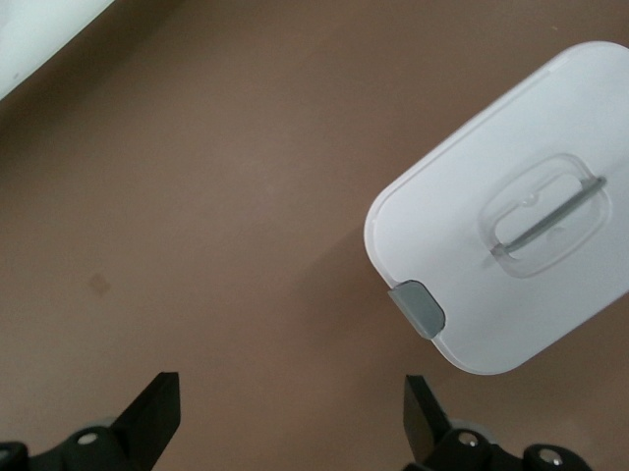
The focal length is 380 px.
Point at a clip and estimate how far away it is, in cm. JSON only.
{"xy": [420, 308], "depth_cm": 39.1}
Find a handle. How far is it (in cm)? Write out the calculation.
Pixel: (552, 218)
Edge pixels: (501, 254), (602, 177)
Size in pixels = √((602 - 501)² + (254 - 177)²) = 127 px
True size ≈ 12.2 cm
Distance from the camera = focal length × true size / size in pixels = 380 × 12.2 / 127 = 36.5 cm
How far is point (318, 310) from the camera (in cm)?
54.5
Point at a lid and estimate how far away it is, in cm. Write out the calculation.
Pixel: (550, 304)
Edge pixels: (470, 120), (608, 306)
Size in pixels = √((608 - 470)² + (306 - 120)²) = 232 px
True size ≈ 23.9 cm
Distance from the camera = focal length × true size / size in pixels = 380 × 23.9 / 232 = 39.1 cm
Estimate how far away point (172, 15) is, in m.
0.504
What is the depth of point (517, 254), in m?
0.384
